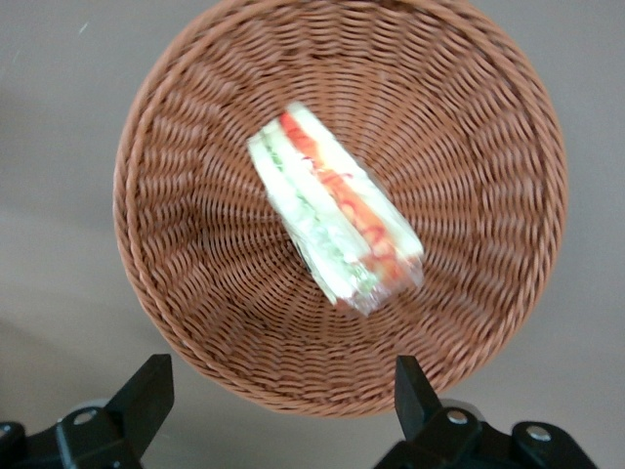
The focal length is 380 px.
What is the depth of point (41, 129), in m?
0.292
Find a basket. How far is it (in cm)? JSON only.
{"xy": [194, 322], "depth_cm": 27.0}
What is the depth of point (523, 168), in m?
0.248
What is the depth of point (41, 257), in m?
0.313
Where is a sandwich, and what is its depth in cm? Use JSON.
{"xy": [332, 220], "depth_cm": 19.1}
